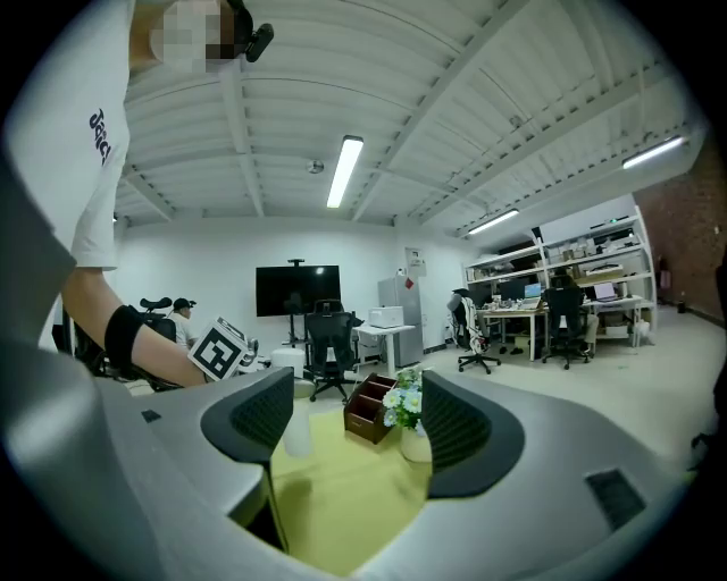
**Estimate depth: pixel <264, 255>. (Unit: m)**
around 2.61 metres

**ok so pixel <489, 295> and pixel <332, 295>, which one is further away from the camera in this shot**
pixel <489, 295>

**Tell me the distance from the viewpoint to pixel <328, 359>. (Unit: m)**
around 1.78 metres

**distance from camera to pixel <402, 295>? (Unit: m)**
around 2.70 metres

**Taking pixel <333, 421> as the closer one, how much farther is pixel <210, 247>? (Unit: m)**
around 1.90 metres

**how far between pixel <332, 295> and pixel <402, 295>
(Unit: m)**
around 1.12 metres

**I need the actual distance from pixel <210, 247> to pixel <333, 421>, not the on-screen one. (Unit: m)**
around 3.23 metres

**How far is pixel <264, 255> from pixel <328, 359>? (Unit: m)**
around 1.98 metres

